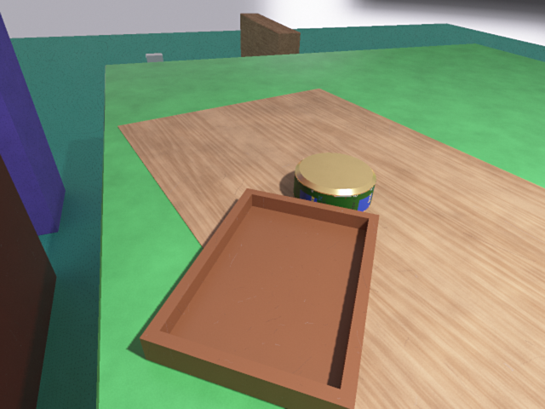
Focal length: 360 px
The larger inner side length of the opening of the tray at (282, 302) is 16.5 cm.
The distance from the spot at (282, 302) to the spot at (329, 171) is 15.9 cm.
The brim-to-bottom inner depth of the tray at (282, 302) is 1.4 cm.
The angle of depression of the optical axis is 35°.
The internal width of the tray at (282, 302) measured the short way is 11.4 cm.
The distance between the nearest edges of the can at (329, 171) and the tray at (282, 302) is 0.6 cm.
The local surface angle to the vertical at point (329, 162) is 90°.
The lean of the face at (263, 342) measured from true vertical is 90°.
